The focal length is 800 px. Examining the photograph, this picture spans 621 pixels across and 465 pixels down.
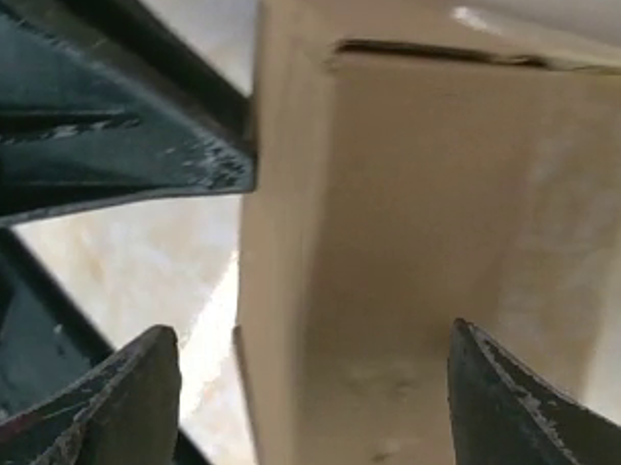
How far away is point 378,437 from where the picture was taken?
0.164 metres

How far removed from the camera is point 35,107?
7.93 inches

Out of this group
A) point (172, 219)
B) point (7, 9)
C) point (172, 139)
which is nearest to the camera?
point (7, 9)

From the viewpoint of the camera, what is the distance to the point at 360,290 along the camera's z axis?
15.2cm

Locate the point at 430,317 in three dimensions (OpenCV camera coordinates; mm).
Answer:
(24, 17, 158)

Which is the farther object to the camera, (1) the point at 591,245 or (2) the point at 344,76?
(1) the point at 591,245

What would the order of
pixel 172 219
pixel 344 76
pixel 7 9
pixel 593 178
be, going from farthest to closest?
1. pixel 172 219
2. pixel 7 9
3. pixel 593 178
4. pixel 344 76

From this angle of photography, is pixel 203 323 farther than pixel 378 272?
Yes

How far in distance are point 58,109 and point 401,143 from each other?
102 mm

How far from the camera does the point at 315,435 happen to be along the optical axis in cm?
16.0

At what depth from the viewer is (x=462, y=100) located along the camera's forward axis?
137 mm

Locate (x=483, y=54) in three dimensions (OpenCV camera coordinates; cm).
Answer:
(3.0, -3.1, 13.8)

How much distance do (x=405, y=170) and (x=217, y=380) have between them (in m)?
0.217

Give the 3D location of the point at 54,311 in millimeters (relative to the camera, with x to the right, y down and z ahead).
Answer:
(-127, 39, 401)

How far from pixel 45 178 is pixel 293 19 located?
84 millimetres

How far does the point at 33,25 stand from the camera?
0.183 metres

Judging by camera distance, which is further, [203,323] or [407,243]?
[203,323]

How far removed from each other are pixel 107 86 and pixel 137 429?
0.108 m

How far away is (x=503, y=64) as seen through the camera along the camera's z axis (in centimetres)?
13.6

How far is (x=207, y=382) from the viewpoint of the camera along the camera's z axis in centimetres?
34.3

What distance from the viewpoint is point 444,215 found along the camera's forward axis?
0.149 metres

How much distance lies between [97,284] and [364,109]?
264 mm
